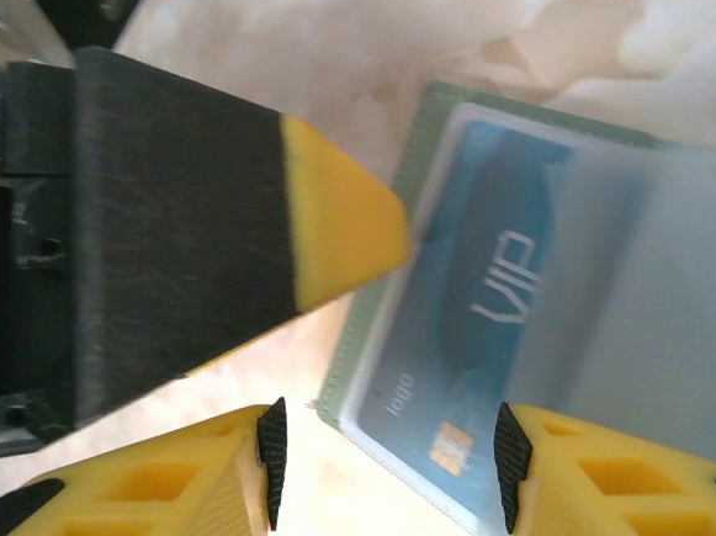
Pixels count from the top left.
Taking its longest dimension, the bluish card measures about 8.5 cm.
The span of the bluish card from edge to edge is 3.1 cm.
